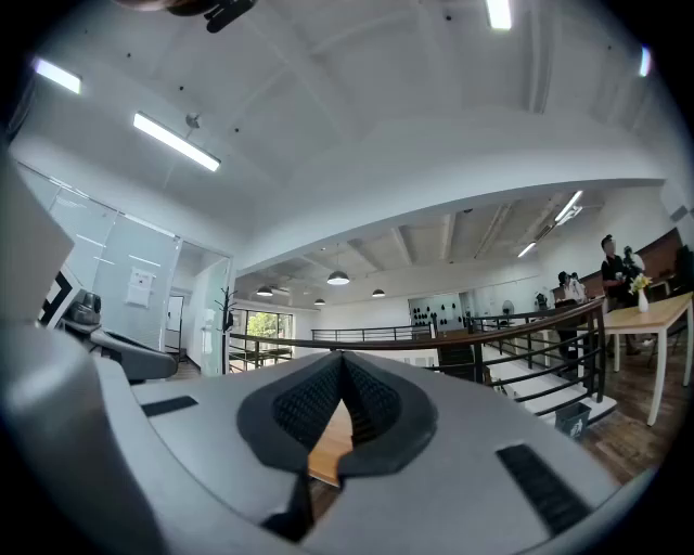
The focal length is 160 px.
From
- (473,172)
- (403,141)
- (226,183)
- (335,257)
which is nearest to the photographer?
(473,172)

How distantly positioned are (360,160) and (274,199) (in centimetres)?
182.9

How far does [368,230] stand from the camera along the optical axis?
72.93 inches

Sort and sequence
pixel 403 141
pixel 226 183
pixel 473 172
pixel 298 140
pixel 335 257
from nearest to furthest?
pixel 473 172 < pixel 403 141 < pixel 298 140 < pixel 226 183 < pixel 335 257

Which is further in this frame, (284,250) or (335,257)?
(335,257)

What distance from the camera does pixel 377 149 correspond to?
199.3 cm

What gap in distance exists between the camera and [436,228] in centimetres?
457.4

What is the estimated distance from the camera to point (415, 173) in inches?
63.39

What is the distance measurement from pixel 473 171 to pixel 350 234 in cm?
153.4

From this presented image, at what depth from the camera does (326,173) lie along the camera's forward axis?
2.352 m

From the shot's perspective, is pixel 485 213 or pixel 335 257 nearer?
pixel 485 213

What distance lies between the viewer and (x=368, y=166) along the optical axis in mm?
1986

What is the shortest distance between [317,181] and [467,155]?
83.62 inches

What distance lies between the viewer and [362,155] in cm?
210.0

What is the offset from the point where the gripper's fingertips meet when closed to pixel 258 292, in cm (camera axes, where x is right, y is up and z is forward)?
(-291.5, -55.8, 497.6)

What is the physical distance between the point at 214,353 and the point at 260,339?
117.2 cm

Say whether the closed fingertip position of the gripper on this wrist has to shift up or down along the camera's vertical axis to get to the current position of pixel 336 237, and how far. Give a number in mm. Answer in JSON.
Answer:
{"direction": "up", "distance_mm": 495}

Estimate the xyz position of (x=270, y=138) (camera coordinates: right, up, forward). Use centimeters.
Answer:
(-117.5, 210.7, 198.4)

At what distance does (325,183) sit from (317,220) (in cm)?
66.1

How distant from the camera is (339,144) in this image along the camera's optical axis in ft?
7.386

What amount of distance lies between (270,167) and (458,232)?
5.356m

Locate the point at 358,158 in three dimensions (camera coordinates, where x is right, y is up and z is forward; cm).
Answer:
(17.6, 168.8, 212.0)

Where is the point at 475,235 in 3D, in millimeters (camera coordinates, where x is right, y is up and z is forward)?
(4318, 1275, 4600)

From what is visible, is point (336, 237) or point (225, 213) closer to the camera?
point (336, 237)

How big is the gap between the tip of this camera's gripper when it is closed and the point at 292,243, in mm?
2357

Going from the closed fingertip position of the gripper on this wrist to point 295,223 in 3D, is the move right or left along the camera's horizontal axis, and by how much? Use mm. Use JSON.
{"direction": "left", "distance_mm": 764}

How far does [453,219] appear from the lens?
3817 millimetres
